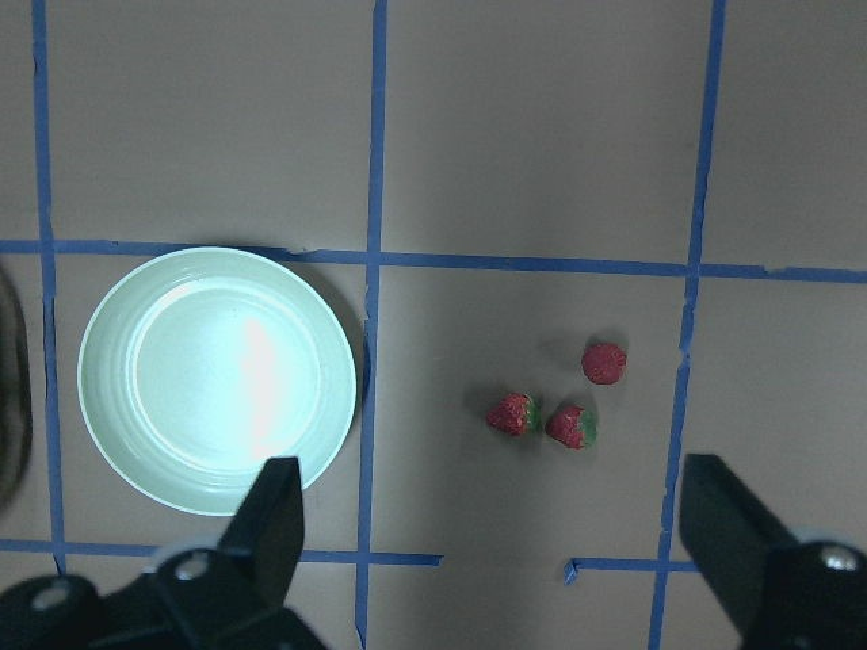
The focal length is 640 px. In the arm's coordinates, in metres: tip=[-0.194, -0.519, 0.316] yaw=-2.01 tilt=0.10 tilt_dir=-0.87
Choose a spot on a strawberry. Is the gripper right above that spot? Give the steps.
Strawberry: pixel (512, 416)
Where the gripper would land: (452, 325)
Error right in the picture ≈ 0.041 m
Error up in the picture ≈ -0.064 m
Picture right, in the arm's axes = (cos(yaw), sin(yaw)) = (cos(-2.01), sin(-2.01)) = (-0.425, -0.905)
Picture up, in the arm's axes = (-sin(yaw), cos(yaw)) = (0.905, -0.425)
Move = error right · picture right + error up · picture up = 0.041 · (-0.425, -0.905) + (-0.064) · (0.905, -0.425) = (-0.075, -0.010) m
New position = tip + move = (-0.194, -0.519) + (-0.075, -0.010) = (-0.269, -0.529) m
Distance to move = √((-0.075)² + (-0.010)²) = 0.076 m
Lined up (within 0.02 m)? 0.076 ≥ 0.02, so no
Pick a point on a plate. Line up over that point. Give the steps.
Plate: pixel (218, 369)
Where the gripper would land: (452, 325)
Error right in the picture ≈ -0.172 m
Error up in the picture ≈ -0.029 m
Picture right, in the arm's axes = (cos(yaw), sin(yaw)) = (cos(-2.01), sin(-2.01)) = (-0.425, -0.905)
Picture up, in the arm's axes = (-sin(yaw), cos(yaw)) = (0.905, -0.425)
Move = error right · picture right + error up · picture up = -0.172 · (-0.425, -0.905) + (-0.029) · (0.905, -0.425) = (0.047, 0.168) m
New position = tip + move = (-0.194, -0.519) + (0.047, 0.168) = (-0.147, -0.351) m
Distance to move = √(0.047² + 0.168²) = 0.174 m
Already lined up (within 0.02 m)? 0.174 ≥ 0.02, so no
